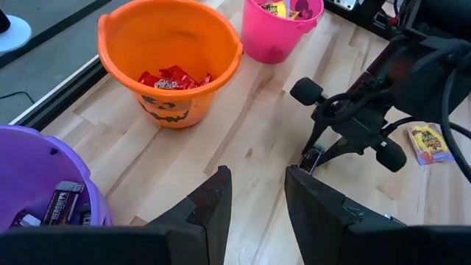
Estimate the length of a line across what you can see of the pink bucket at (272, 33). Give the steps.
True size ≈ 12.5 cm
Opposite edges: (241, 32), (308, 32)
Size in the image = 308 - 241 = 67 px
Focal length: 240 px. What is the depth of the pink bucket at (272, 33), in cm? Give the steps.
Distance from the camera = focal length * true size / size in the image = 240 * 12.5 / 67 = 44.8 cm
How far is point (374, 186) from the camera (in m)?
0.401
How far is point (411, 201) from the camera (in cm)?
40.1
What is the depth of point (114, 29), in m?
0.286
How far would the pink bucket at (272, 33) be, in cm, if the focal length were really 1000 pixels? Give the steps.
Distance from the camera = focal length * true size / size in the image = 1000 * 12.5 / 67 = 186.6 cm
